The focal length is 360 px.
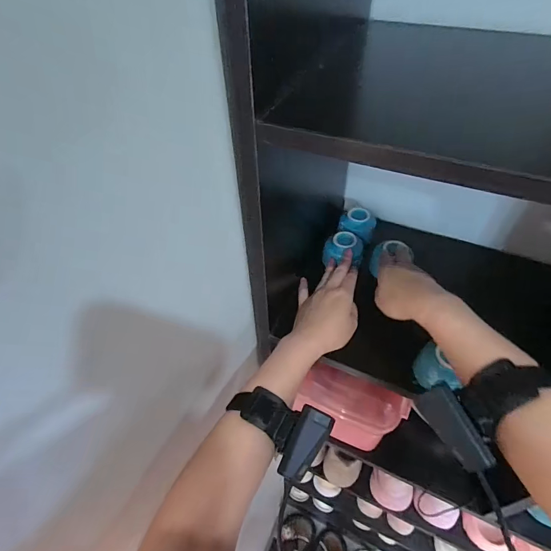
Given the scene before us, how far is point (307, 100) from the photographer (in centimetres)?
48.3

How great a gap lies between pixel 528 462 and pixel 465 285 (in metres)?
0.497

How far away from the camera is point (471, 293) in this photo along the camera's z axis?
704mm

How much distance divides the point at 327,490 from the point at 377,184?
0.843 m

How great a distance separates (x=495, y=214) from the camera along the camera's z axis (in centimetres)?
57.8

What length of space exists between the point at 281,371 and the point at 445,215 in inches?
16.59

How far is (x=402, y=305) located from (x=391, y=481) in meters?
0.642

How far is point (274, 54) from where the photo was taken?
0.433 m

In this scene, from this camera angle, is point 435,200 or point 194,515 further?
point 435,200

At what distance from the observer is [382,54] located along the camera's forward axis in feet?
1.549

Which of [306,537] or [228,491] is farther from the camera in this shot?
[306,537]

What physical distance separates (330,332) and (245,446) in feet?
0.506

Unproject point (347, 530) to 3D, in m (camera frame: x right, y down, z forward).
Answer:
(0.249, 0.886, 1.252)

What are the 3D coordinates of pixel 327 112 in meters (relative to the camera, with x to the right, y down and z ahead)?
(0.073, -0.226, 0.500)

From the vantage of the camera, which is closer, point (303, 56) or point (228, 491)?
point (228, 491)

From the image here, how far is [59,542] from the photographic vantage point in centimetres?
27.2

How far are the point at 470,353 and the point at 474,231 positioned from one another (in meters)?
0.363

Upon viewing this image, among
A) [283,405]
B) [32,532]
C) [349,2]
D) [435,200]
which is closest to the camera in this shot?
[32,532]

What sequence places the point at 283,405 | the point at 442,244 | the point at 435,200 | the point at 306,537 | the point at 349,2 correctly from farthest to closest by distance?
the point at 306,537 > the point at 442,244 > the point at 435,200 > the point at 349,2 > the point at 283,405

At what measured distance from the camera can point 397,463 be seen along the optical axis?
658mm

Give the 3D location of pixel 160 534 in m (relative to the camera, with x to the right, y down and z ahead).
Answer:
(-0.092, 0.209, 0.291)

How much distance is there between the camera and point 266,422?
1.161 ft

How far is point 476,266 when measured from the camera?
0.695m
